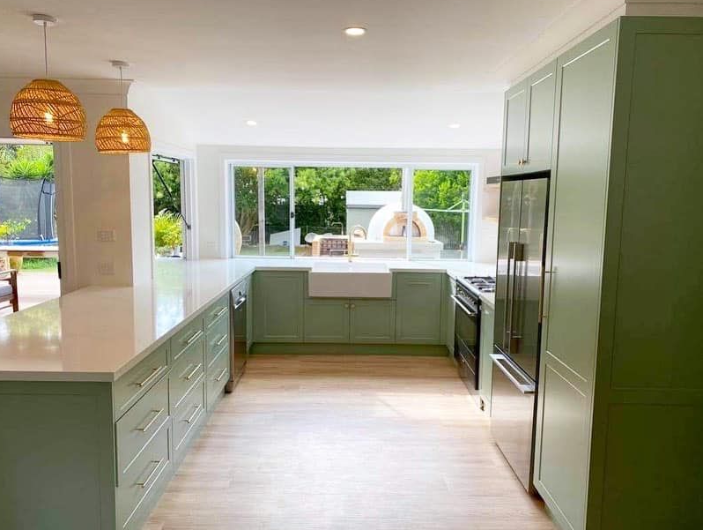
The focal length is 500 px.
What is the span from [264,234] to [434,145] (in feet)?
7.09

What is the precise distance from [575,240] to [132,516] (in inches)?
88.5

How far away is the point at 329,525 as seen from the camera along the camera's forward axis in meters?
2.42

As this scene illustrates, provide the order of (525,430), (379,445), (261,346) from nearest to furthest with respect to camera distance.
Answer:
(525,430) < (379,445) < (261,346)

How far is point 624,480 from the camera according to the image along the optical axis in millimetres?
2045

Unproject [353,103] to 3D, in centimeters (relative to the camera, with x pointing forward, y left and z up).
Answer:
(447, -2, 143)

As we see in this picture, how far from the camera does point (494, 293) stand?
352 centimetres

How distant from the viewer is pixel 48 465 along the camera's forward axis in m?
1.99

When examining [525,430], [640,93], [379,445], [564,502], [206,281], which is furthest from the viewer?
[206,281]

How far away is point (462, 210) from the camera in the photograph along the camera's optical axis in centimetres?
585

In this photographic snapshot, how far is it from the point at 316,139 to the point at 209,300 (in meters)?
2.64

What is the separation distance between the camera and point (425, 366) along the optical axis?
488 centimetres

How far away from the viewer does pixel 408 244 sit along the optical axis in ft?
19.3

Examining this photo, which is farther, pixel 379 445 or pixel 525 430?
pixel 379 445

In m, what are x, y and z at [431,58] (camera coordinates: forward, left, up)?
(2.98, -0.47, 1.22)

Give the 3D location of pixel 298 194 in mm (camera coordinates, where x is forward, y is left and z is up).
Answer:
(5828, 619, 817)

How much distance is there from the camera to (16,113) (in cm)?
227

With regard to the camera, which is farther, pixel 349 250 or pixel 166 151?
pixel 349 250

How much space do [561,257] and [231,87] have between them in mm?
2734

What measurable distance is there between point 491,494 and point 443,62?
2503 mm

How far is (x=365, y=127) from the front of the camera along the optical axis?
503cm

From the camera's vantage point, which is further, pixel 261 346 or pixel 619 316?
pixel 261 346

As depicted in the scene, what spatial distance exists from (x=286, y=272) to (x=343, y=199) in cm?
131
